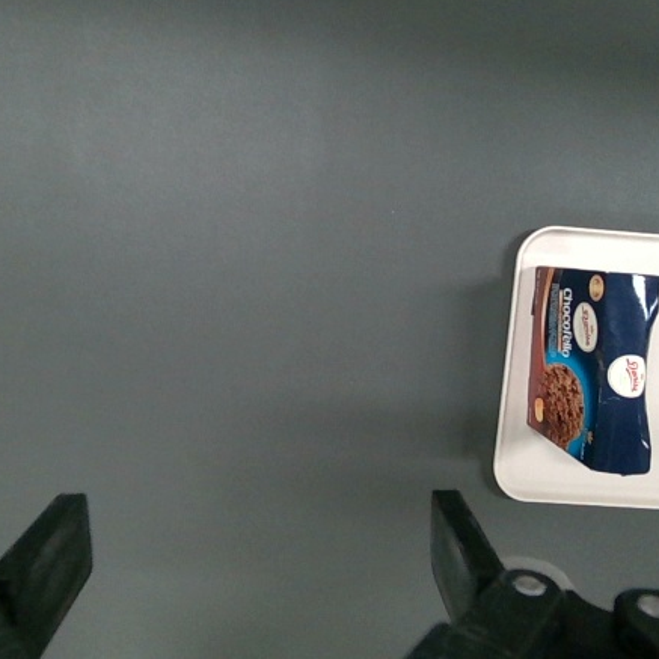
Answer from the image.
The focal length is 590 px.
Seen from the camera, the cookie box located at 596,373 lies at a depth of 41.5 cm.
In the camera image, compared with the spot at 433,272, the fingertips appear lower.
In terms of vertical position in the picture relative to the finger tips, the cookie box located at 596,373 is further up.
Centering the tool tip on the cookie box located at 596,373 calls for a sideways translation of 22.6 cm to the right.
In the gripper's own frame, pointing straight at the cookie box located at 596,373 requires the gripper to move down.
